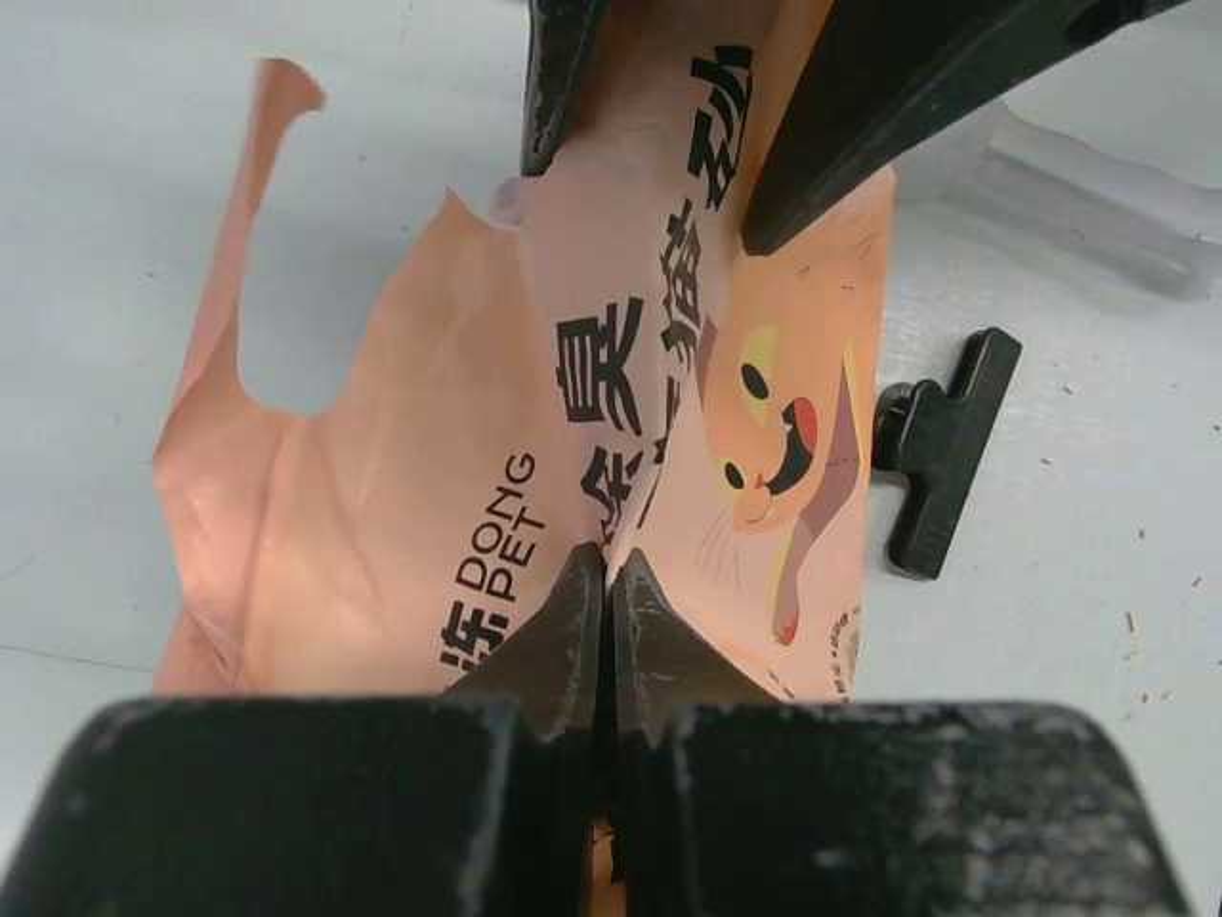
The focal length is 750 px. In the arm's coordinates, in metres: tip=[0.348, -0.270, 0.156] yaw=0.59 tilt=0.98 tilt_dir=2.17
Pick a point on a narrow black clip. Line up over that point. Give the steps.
Narrow black clip: pixel (930, 430)
Going straight down, the gripper lands at: (618, 547)
Error right in the picture ≈ 0.119 m
Error up in the picture ≈ 0.043 m
Picture right, in the arm's axes = (cos(yaw), sin(yaw)) = (cos(0.59), sin(0.59)) = (0.831, 0.556)
Picture up, in the arm's axes = (-sin(yaw), cos(yaw)) = (-0.556, 0.831)
Move = error right × picture right + error up × picture up = 0.119 × (0.831, 0.556) + 0.043 × (-0.556, 0.831) = (0.075, 0.102) m
New position = tip + move = (0.348, -0.270) + (0.075, 0.102) = (0.423, -0.168) m
Distance to move = √(0.075² + 0.102²) = 0.127 m
Lined up before moving (within 0.02 m)? 0.127 ≥ 0.02, so no
